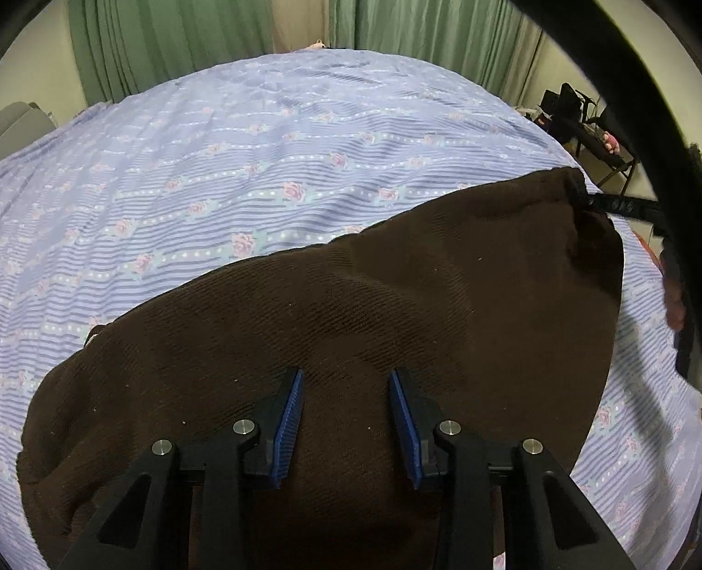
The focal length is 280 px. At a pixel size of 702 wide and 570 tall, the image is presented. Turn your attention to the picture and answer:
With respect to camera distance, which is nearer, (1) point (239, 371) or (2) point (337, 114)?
(1) point (239, 371)

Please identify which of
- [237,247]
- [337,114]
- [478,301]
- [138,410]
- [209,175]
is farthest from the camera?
[337,114]

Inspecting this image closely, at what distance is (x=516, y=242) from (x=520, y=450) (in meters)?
0.173

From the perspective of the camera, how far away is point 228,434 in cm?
6.8

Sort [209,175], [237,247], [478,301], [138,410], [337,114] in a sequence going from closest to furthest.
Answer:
1. [138,410]
2. [478,301]
3. [237,247]
4. [209,175]
5. [337,114]

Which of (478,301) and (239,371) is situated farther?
(478,301)

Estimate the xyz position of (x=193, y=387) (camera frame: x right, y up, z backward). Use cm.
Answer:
(-7.2, -4.5, -10.8)

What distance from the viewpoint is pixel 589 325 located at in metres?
0.160

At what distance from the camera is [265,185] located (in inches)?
9.26

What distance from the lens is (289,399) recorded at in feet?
0.297

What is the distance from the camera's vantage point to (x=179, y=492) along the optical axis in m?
0.049

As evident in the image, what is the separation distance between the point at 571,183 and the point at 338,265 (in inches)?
10.33

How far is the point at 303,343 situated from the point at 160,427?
80mm

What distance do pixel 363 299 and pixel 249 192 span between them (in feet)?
0.524

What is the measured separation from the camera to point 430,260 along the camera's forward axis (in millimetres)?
163

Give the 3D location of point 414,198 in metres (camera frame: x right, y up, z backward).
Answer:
(0.057, 0.079, -0.245)

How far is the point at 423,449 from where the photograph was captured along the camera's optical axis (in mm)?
67

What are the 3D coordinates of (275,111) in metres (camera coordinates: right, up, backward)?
(-0.105, 0.249, -0.338)

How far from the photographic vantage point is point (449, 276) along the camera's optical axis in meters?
0.159

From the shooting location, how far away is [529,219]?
0.684ft

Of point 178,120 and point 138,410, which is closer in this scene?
point 138,410

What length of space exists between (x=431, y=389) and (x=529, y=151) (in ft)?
1.551

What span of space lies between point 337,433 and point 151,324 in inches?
4.27
